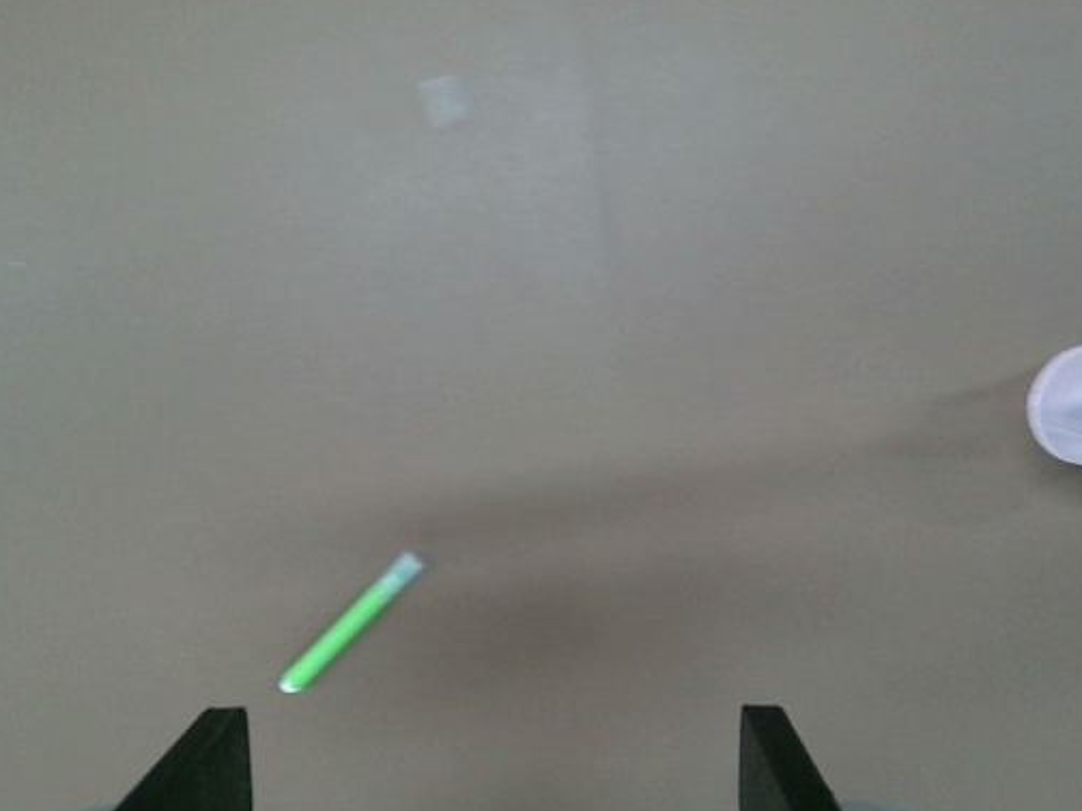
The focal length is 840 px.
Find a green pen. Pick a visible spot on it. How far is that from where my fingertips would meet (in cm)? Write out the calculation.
Where the fingertips would meet: at (496, 726), depth ~ 16.4 cm
Green pen: at (405, 568), depth ~ 57.9 cm
Forward = object depth - fingertip depth = 57.9 - 16.4 = 41.5 cm
Right of the fingertips ~ -8.9 cm
Down from the fingertips ~ 4.7 cm
Straight-line distance = sqrt(forward**2 + right**2 + down**2) = sqrt(41.5**2 + (-8.9)**2 + 4.7**2) = 42.7 cm
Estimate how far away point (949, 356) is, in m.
0.552
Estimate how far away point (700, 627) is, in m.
0.588
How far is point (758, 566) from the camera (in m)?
0.579
